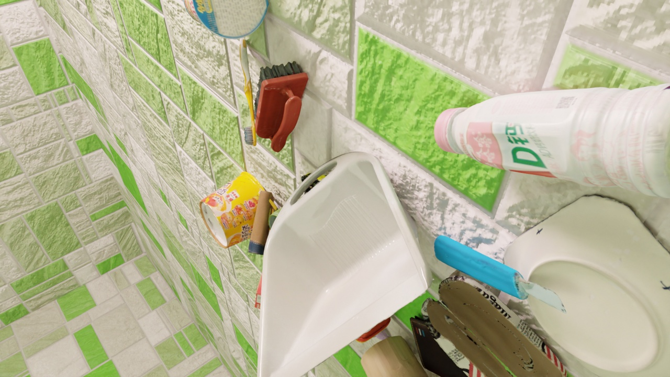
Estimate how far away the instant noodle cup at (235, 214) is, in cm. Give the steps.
Opposite edges: (207, 228), (264, 189)
Physical size across the line of sight ≈ 14.1 cm
Size in the image = sqrt((264 - 207)^2 + (228 - 189)^2) = 69 px
Focal length ≈ 480 px
Distance from the camera = focal length * physical size / size in the image = 480 * 14.1 / 69 = 98.1 cm
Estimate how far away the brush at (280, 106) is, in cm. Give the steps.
Opposite edges: (293, 61), (276, 152)
Physical size across the line of sight ≈ 13.0 cm
Size in the image = sqrt((293 - 276)^2 + (152 - 61)^2) = 93 px
Distance from the camera = focal length * physical size / size in the image = 480 * 13.0 / 93 = 67.1 cm
